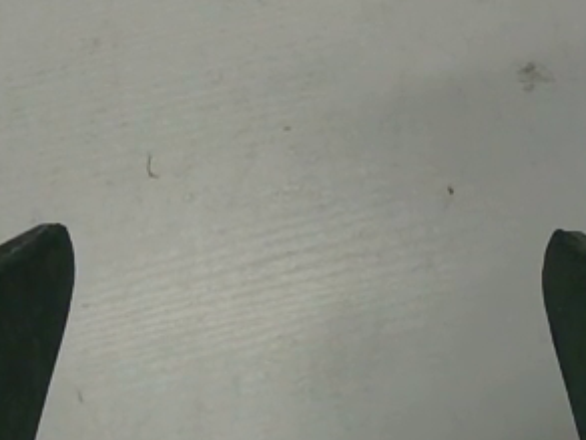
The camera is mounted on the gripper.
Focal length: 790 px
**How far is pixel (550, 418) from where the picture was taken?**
25.9 cm

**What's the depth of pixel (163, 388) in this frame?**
28.7 cm

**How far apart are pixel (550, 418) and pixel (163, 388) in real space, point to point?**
13.2 cm

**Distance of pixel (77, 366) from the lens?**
29.4 cm

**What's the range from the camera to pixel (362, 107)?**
28.5 cm

